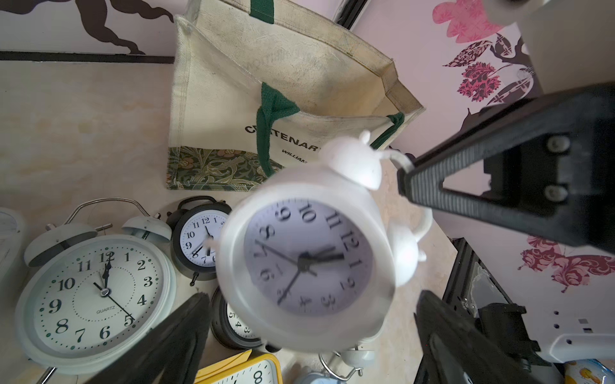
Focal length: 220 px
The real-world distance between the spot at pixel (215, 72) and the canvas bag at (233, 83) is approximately 0.6 in.
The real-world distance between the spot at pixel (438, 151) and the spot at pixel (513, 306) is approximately 16.6 in.
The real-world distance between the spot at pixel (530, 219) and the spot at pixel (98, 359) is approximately 12.5 in.
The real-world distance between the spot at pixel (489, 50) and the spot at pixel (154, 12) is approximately 28.7 in.
